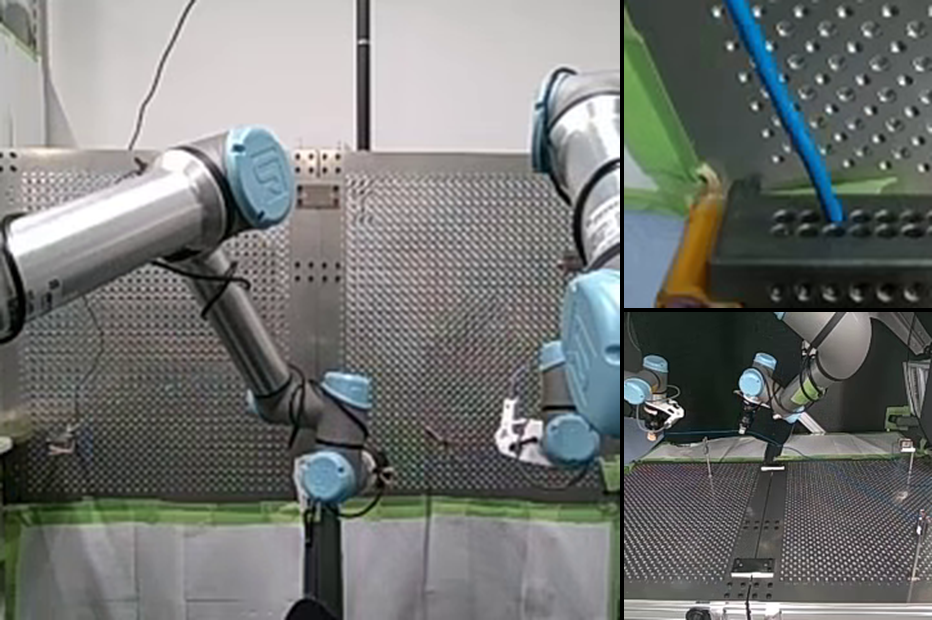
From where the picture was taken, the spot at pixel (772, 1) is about three hundred fifty-six millimetres away.
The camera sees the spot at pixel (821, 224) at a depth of one hundred fifteen millimetres.
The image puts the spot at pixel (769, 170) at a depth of four hundred fifty-two millimetres.
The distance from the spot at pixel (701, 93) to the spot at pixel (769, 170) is sixty-one millimetres.
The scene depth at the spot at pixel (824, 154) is four hundred twenty-seven millimetres.
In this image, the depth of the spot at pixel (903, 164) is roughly four hundred fourteen millimetres.
